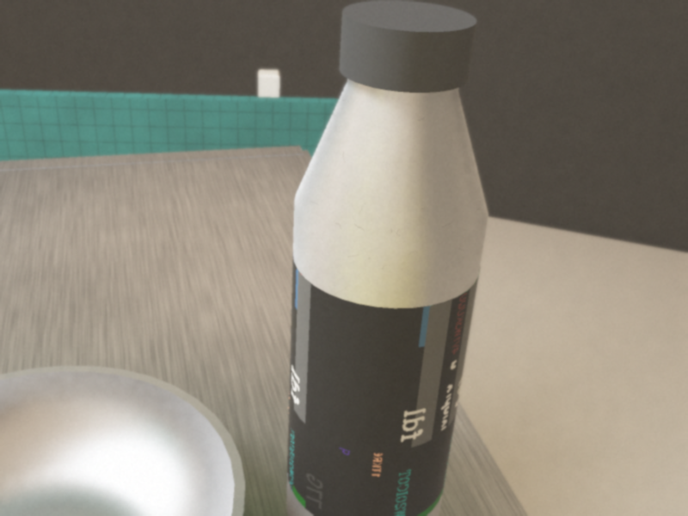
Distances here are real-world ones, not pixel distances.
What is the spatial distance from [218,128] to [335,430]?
35.30 inches

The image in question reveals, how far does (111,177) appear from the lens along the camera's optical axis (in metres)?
0.46

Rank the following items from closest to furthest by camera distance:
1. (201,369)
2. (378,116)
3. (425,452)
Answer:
1. (378,116)
2. (425,452)
3. (201,369)

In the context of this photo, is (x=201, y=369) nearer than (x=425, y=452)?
No

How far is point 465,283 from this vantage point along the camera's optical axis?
0.626 feet

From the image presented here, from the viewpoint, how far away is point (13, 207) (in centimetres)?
41.5

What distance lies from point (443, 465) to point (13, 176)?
330 millimetres

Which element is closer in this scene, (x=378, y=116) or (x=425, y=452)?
(x=378, y=116)

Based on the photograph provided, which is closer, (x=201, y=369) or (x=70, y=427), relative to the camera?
(x=70, y=427)

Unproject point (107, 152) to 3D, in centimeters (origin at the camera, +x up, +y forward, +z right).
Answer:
(14.3, 106.3, -32.2)

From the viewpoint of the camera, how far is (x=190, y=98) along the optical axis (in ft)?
3.41

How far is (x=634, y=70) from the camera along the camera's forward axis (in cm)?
302.7

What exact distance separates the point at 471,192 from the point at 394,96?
0.03m

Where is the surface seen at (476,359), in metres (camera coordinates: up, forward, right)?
(-0.335, 2.567, 0.434)

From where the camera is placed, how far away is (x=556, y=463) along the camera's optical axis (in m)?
2.17

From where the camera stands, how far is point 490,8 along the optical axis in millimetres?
3079

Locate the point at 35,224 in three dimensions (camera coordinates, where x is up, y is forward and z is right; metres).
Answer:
(0.017, 0.400, -0.158)

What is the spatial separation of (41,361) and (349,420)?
157mm

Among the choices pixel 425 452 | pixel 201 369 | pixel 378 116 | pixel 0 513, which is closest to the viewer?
pixel 378 116

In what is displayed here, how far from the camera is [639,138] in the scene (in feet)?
10.30

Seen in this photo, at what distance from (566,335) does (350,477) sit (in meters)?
2.63

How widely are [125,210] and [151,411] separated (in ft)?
0.63

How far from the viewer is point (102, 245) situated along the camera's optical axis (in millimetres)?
386
